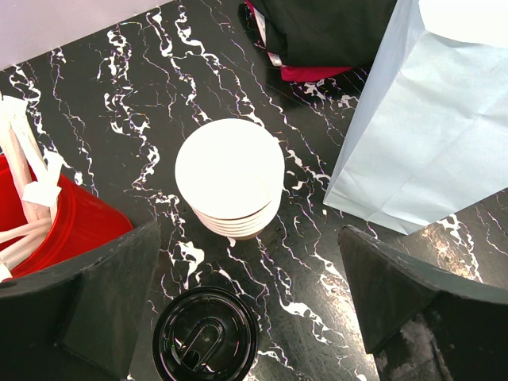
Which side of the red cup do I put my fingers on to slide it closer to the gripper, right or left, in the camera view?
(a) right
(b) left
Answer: (b)
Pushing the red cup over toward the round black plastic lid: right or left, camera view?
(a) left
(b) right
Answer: (b)
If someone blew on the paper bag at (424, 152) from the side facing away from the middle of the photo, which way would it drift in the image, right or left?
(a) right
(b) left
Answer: (b)
